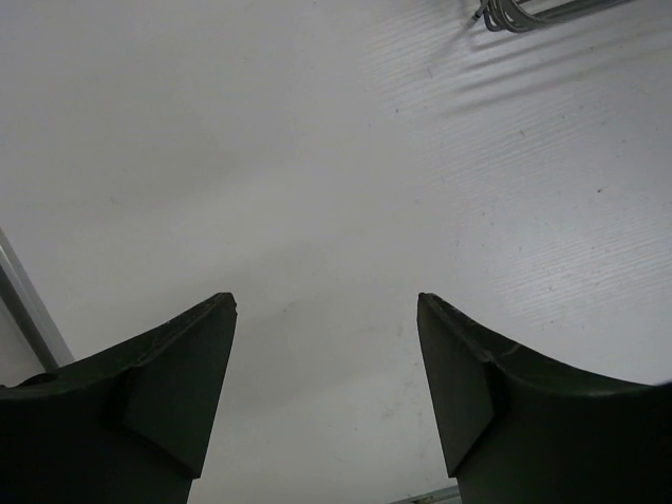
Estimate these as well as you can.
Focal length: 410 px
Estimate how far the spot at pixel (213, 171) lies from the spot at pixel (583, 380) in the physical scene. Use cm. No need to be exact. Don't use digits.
thirty centimetres
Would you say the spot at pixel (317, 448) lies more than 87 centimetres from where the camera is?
nope
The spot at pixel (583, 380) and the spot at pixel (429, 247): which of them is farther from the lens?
the spot at pixel (429, 247)
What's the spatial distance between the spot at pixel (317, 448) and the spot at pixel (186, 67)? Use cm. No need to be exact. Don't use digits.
thirty-four centimetres
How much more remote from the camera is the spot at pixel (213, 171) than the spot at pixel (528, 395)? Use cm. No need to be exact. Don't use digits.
twenty-six centimetres
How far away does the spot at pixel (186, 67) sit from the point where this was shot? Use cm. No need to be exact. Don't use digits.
thirty-one centimetres
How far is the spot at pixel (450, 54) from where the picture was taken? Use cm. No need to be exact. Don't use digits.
twenty-nine centimetres
